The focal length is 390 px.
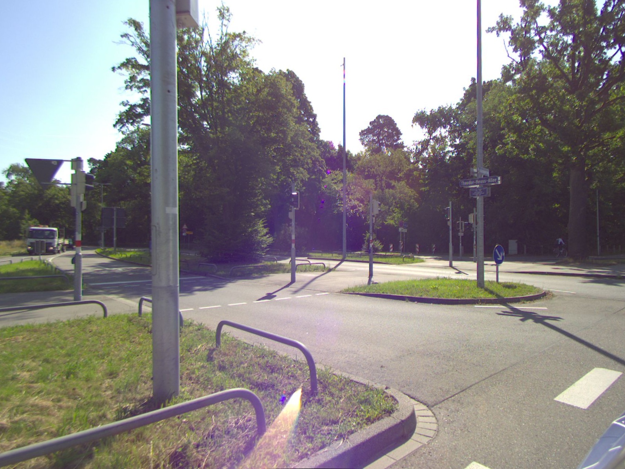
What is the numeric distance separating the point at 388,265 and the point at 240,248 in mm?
8471

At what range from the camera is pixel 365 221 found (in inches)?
2116

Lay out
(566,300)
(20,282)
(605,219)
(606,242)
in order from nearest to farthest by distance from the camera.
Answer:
1. (566,300)
2. (20,282)
3. (605,219)
4. (606,242)

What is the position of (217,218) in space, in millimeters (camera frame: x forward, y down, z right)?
(22818, -904, -5564)

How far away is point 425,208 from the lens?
1733 inches

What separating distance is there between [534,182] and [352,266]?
76.9ft

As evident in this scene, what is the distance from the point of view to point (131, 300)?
9.74 metres

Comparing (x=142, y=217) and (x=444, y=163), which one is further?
(x=142, y=217)

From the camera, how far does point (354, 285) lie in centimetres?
1180

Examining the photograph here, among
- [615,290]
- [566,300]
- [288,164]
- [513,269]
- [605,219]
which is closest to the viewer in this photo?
[566,300]

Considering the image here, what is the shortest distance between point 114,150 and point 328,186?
46.4 meters

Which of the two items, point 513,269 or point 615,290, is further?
point 513,269

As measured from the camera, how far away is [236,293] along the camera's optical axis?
11151 millimetres

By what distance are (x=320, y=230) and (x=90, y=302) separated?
51399 millimetres

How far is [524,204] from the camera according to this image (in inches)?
1470

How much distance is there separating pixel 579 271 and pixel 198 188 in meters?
18.9

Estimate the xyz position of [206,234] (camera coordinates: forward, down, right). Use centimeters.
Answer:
(2122, -1, -580)

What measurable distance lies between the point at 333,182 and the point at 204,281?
39.1 meters

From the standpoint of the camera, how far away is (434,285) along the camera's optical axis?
1084 centimetres

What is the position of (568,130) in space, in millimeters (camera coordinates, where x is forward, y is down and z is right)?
(21663, -5597, 14410)

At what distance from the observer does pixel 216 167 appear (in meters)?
24.6

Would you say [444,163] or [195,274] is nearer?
[195,274]

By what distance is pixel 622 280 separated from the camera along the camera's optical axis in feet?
45.2
